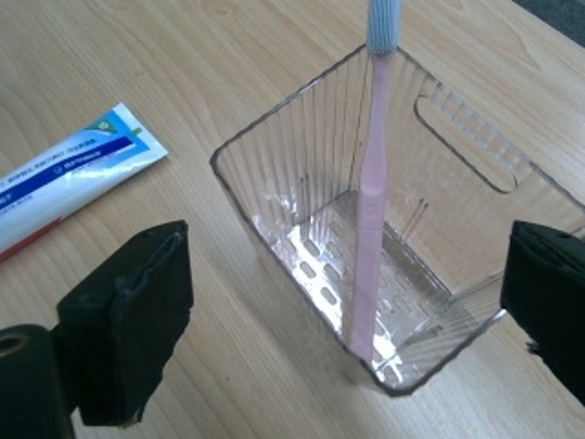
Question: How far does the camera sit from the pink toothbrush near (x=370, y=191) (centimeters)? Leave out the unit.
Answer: 17.5

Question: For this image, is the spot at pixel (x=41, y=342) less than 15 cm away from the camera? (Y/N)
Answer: Y.

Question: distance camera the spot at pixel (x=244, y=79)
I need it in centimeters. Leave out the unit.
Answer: 30.9

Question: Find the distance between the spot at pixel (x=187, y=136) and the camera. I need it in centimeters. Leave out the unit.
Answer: 28.9

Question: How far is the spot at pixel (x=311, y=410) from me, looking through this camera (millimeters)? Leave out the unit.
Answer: 211

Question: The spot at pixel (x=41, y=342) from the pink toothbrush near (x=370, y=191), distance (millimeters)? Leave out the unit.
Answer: 137

